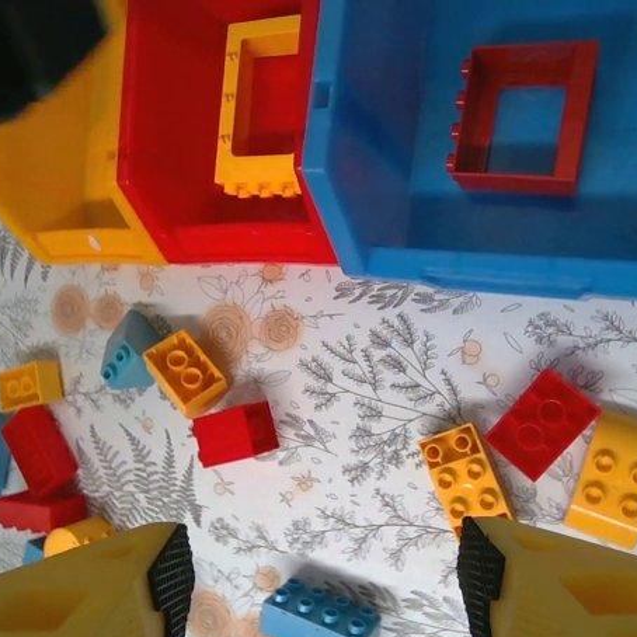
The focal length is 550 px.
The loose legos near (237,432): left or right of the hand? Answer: left
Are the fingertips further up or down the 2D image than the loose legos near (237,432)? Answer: down
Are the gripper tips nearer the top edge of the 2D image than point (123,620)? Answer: yes
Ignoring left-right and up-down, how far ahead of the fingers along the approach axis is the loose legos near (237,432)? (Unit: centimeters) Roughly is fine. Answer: 20 centimeters
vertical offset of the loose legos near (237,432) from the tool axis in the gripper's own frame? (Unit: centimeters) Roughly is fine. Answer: 12 centimeters down
